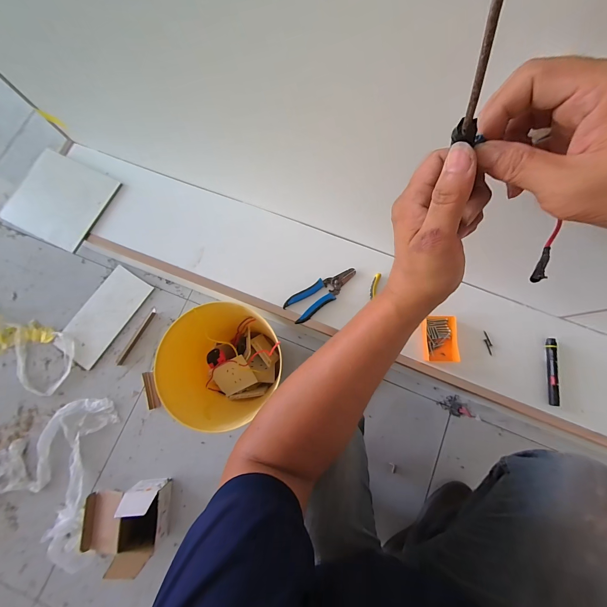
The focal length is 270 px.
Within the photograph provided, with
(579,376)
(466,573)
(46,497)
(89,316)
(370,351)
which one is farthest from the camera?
(89,316)

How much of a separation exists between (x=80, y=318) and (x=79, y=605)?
0.70 m

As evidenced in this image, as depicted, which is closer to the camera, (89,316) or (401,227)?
(401,227)

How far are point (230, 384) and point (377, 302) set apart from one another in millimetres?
530

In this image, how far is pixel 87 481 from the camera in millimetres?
668

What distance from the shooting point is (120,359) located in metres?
0.82

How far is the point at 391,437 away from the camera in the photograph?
0.72m

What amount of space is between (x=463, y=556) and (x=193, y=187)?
2.792 ft

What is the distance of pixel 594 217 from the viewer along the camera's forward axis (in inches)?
6.27

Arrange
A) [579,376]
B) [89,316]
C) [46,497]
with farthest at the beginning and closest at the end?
[89,316] > [46,497] > [579,376]

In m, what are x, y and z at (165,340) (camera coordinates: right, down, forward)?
(-0.261, 0.069, 0.513)

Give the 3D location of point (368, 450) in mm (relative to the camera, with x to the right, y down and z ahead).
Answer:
(167, 379, 699)

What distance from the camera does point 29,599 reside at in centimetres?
56.8

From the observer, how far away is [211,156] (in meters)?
0.65

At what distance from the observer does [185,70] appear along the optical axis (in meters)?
0.57

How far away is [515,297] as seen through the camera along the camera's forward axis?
69.1cm

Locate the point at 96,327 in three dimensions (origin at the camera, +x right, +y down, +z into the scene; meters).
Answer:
(-0.632, 0.073, 0.831)

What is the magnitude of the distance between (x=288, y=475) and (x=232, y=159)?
0.70m

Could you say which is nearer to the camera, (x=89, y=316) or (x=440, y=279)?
(x=440, y=279)

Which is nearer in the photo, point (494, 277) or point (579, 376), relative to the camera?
point (579, 376)

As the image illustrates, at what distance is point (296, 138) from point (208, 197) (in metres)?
0.31

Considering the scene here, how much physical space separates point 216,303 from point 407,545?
65.1cm

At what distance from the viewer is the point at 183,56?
22.10 inches
